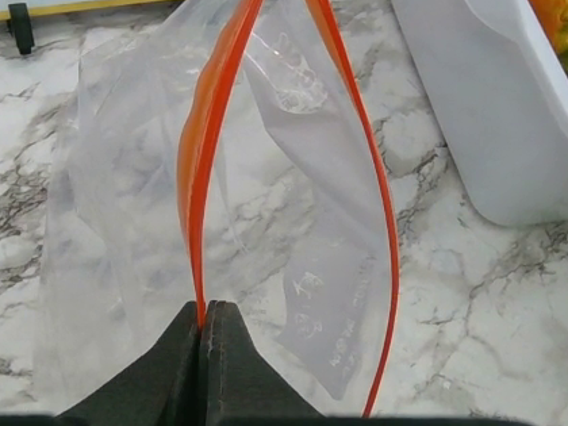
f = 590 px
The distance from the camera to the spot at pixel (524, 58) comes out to 375 mm.
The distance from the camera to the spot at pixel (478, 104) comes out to 439 mm.
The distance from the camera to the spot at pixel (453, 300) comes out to 442 mm.
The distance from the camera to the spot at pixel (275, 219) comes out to 419 mm.
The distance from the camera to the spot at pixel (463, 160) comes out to 474 mm.
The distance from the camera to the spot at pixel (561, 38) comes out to 389 mm.
